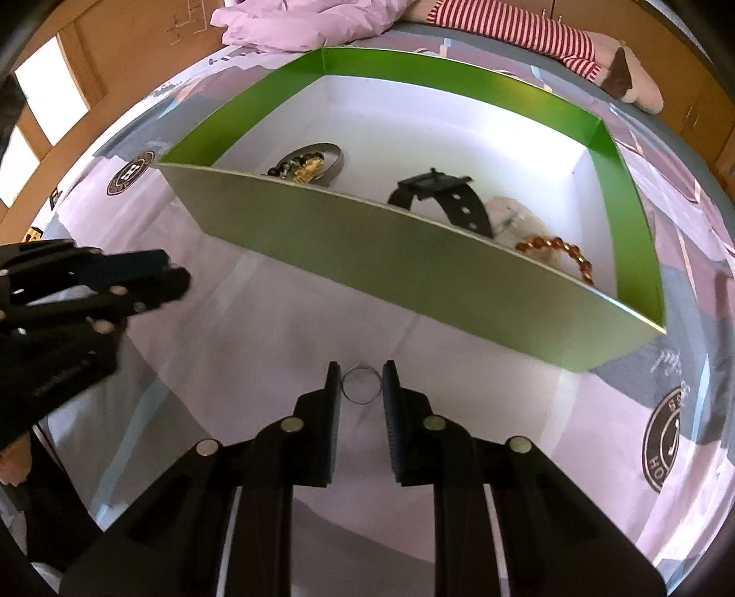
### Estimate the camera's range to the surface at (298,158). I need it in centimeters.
Approx. 18.5 centimeters.

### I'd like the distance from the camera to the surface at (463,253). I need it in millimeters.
Approx. 91 millimeters.

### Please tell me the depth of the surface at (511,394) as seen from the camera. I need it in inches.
Approx. 5.0 inches.

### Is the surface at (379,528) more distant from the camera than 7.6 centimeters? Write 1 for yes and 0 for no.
1

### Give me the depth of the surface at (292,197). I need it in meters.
Approx. 0.103 meters.

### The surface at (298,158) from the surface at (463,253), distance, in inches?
Approx. 6.0 inches.

